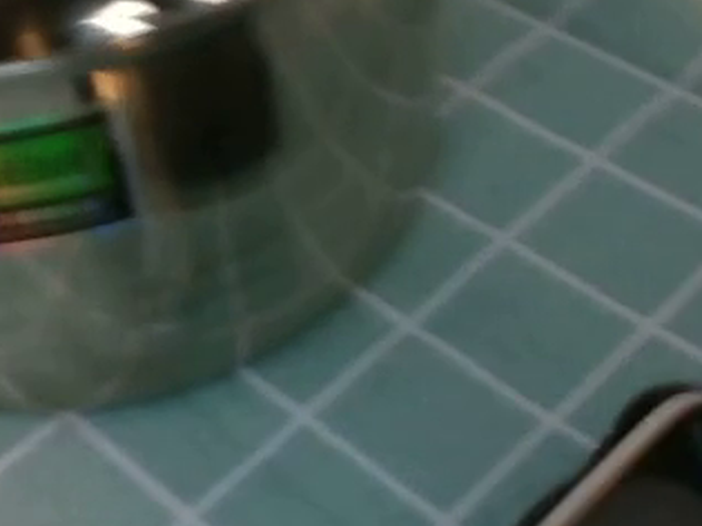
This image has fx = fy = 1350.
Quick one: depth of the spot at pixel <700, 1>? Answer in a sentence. The spot at pixel <700, 1> sits about 46.8 centimeters away.
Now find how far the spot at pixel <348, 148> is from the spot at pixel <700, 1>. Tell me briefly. Looks like 18.1 centimeters.
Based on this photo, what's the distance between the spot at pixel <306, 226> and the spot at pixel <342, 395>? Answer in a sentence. They're about 5.1 centimeters apart.
